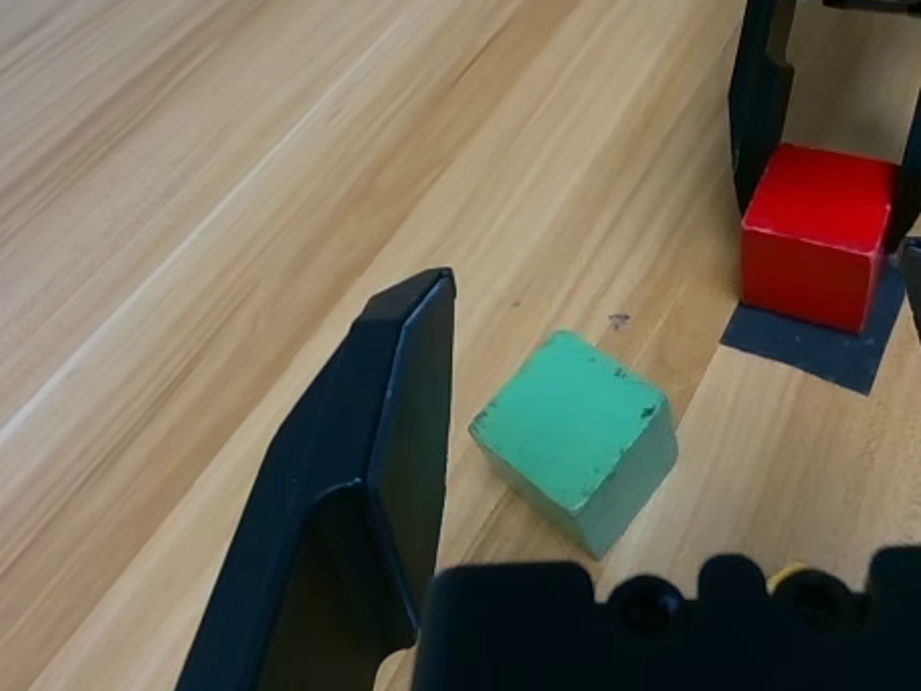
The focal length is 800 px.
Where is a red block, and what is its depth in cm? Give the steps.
Pixel: (816, 215)
Edges: (797, 319), (830, 152)
Apparent size = sqrt((830 - 797)**2 + (319 - 152)**2) = 170 px
Physical size ~ 5.5 cm
Distance from the camera = focal length * physical size / apparent size = 800 * 5.5 / 170 = 25.9 cm
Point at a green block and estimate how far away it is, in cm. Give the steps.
Pixel: (578, 435)
Edges: (512, 378), (651, 494)
Apparent size = sqrt((651 - 512)**2 + (494 - 378)**2) = 181 px
Physical size ~ 5.3 cm
Distance from the camera = focal length * physical size / apparent size = 800 * 5.3 / 181 = 23.4 cm
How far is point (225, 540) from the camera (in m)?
0.250
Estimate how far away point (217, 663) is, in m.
0.062
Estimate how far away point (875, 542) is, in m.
0.220
